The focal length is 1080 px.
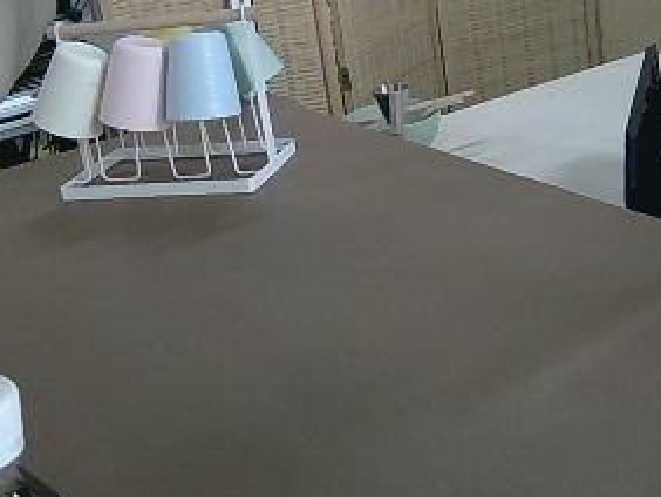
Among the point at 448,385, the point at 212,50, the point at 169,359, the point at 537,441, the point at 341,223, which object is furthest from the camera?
the point at 212,50

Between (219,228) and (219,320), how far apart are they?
20.0cm

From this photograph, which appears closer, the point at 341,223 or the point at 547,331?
the point at 547,331

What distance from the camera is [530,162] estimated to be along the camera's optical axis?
1.33m

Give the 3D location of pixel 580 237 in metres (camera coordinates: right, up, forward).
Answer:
(0.196, 0.009, 0.853)

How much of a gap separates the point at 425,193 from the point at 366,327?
265 millimetres

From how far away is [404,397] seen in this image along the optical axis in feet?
2.20

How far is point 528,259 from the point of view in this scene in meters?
0.83

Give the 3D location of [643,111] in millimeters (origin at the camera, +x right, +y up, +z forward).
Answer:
(281, 123, 970)

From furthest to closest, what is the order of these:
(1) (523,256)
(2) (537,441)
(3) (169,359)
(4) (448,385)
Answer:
1. (1) (523,256)
2. (3) (169,359)
3. (4) (448,385)
4. (2) (537,441)

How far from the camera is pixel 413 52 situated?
2.19m

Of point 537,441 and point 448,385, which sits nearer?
point 537,441

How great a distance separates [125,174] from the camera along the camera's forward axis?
118.2 cm

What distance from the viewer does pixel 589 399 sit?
63.4 centimetres

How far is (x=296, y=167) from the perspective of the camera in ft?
3.75

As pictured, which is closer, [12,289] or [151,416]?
[151,416]

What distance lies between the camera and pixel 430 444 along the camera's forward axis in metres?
0.62

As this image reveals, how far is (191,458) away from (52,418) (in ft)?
0.41

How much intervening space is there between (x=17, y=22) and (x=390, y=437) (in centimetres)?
145.9

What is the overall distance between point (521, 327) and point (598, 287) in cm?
7.5

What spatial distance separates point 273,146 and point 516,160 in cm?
36.2

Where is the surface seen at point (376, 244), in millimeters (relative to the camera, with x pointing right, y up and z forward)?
(38, 3, 906)

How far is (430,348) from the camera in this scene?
0.73 metres
